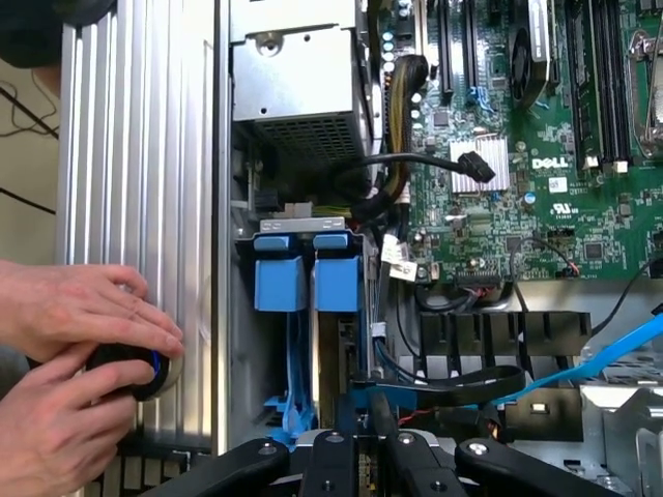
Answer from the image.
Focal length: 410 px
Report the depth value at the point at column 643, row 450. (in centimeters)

18.8 centimeters

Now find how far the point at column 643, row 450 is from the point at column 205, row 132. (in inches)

16.0 inches

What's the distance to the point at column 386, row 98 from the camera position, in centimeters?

32.1 centimeters

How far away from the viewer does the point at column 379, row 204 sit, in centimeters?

27.3 centimeters

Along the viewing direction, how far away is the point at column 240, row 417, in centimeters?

21.5 centimeters

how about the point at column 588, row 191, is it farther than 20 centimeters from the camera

Yes

